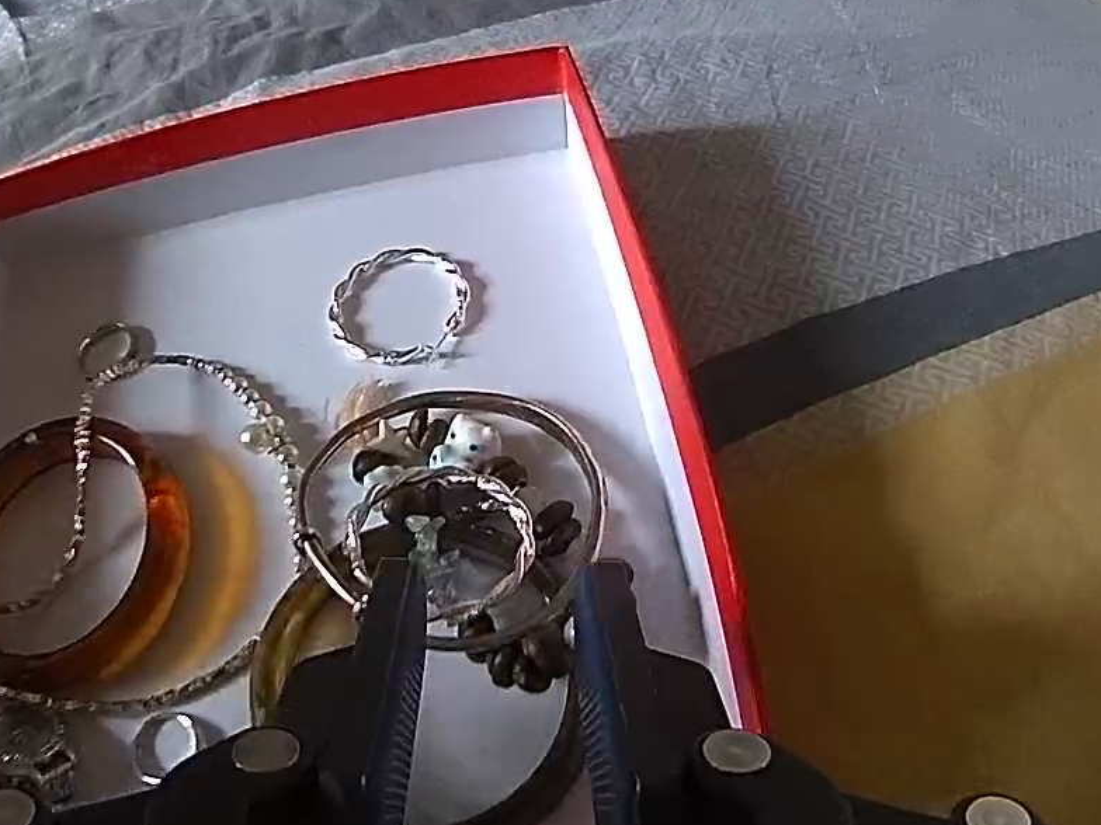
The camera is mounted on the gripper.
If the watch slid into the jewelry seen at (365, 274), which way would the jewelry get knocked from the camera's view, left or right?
right
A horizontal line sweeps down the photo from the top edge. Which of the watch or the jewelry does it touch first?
the jewelry
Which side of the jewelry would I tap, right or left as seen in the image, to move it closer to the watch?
right
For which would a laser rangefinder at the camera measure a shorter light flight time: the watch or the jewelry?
the watch
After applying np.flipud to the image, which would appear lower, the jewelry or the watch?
the jewelry
